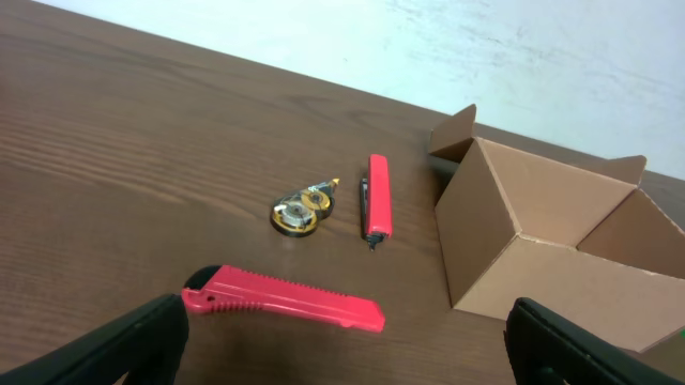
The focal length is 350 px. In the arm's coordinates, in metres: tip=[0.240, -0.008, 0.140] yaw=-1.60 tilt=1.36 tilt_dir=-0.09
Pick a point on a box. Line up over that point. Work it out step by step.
Box: at (576, 257)
Where the gripper would land: below the picture
Offset right in the picture ≈ 0.185 m
Offset up in the picture ≈ 0.109 m
Picture right, in the arm's axes = (cos(yaw), sin(yaw)) = (cos(-1.60), sin(-1.60)) = (-0.029, -1.000)
Picture up, in the arm's axes = (-sin(yaw), cos(yaw)) = (1.000, -0.029)
Move = offset right × picture right + offset up × picture up = 0.185 × (-0.029, -1.000) + 0.109 × (1.000, -0.029) = (0.104, -0.188) m
Goal = tip + move = (0.240, -0.008) + (0.104, -0.188) = (0.344, -0.196) m
Distance to move = √(0.104² + (-0.188)²) = 0.215 m
Lined up already (within 0.02 m)? 0.215 ≥ 0.02, so no
